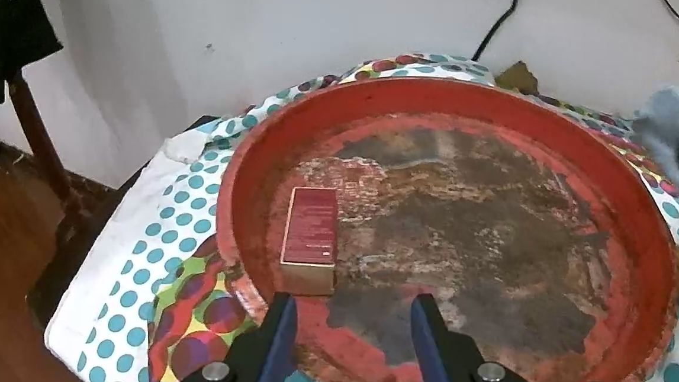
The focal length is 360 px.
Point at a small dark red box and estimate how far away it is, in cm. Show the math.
Location: (309, 237)
Edge pixels: (283, 240), (336, 243)
Span in the image = √((336 − 283)² + (243 − 240)²) = 53 px
Physical span ≈ 2.9 cm
Depth = focal length × physical span / span in the image = 360 × 2.9 / 53 = 19.7 cm
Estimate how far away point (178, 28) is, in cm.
56.3
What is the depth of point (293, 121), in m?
0.293
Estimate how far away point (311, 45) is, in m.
0.513
